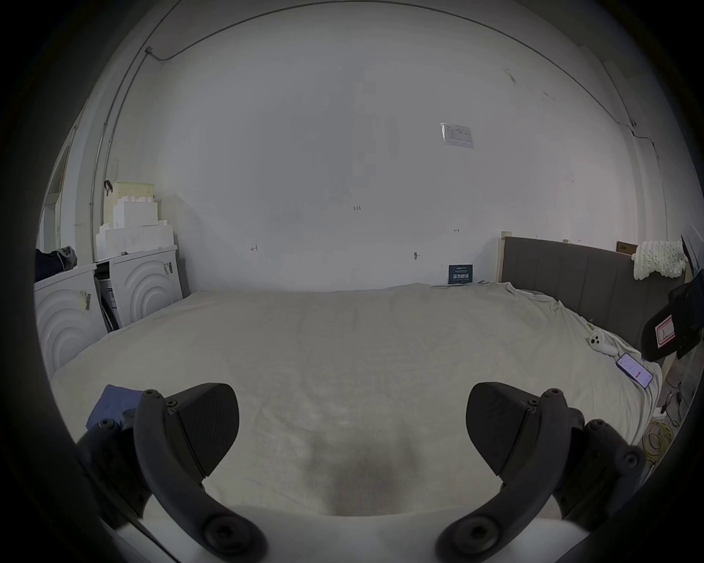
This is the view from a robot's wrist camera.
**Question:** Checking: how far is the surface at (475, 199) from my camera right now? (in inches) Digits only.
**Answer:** 43.4

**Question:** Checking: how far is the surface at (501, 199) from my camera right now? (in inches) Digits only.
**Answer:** 43.0

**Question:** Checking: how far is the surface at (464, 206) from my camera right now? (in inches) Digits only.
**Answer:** 44.0

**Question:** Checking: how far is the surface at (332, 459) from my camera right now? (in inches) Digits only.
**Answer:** 9.5

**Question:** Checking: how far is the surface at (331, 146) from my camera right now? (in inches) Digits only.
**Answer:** 41.0

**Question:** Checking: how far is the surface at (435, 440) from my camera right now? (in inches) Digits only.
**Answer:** 10.3

